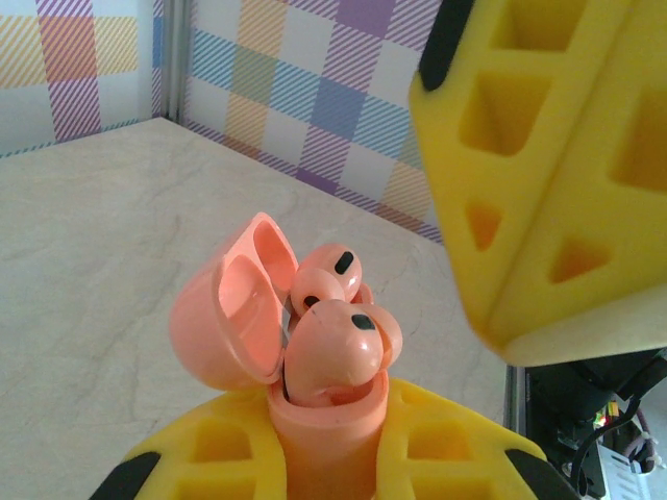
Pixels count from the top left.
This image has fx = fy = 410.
> Which is the closer of the two, the pinkish-orange charging case seen at column 325, row 443 or the table seen at column 104, row 229?
The pinkish-orange charging case.
> Is point column 257, row 171 nearer to the point the photo was taken from than point column 463, row 451? Reply YES or NO.
NO.
> How far back from the lens is point column 307, row 382?
64 mm.
> How far away does point column 503, row 336 sit from the point where this was shot?
50 mm.
> What depth does the camera see point column 241, row 400 at?
72 mm.
> I want to know how far point column 612, row 389 is from the camera.
371 mm.
> Camera-to-point column 96, row 107 range?
685 mm.
> How far is point column 307, row 382 from the table seen at column 104, row 229?
503 mm.
